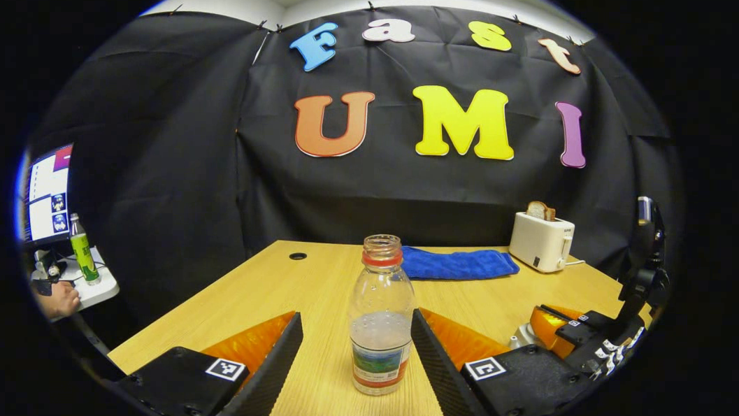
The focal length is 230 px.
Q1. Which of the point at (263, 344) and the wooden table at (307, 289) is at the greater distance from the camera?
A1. wooden table at (307, 289)

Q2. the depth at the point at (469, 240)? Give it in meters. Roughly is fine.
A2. 0.69

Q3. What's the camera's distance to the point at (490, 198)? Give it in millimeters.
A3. 643

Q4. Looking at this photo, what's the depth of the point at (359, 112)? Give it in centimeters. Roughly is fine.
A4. 68

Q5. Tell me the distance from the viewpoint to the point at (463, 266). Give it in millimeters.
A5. 491

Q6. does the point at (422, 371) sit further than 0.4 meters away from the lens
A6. Nope

